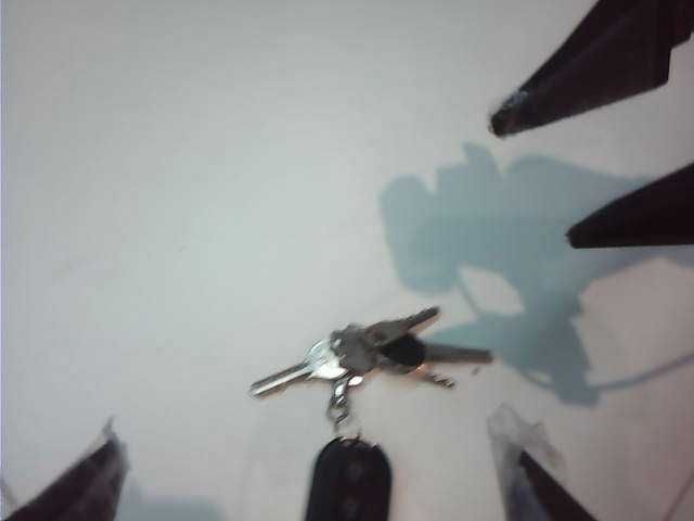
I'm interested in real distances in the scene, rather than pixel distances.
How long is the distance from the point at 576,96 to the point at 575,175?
173mm

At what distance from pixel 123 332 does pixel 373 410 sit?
0.427 ft

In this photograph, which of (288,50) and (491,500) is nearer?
(491,500)

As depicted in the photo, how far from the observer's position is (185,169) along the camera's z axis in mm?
300

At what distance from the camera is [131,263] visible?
264 mm

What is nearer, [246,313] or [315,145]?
[246,313]

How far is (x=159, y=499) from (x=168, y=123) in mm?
219

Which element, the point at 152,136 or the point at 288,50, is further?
the point at 288,50

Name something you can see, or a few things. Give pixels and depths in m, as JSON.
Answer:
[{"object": "fob", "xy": [348, 486], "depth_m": 0.211}]

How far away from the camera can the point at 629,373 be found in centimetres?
27.7

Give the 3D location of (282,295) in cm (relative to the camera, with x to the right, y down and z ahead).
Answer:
(-4.0, 1.9, 26.8)

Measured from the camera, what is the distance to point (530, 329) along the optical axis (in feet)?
0.92

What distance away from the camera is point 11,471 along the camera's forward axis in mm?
209

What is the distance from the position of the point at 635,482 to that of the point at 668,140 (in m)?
0.27

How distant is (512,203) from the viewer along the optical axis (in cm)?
32.7

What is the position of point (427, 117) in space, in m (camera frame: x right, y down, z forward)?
(0.052, -0.104, 0.356)

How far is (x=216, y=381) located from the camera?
0.788ft

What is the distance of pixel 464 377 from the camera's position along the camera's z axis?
0.26 meters
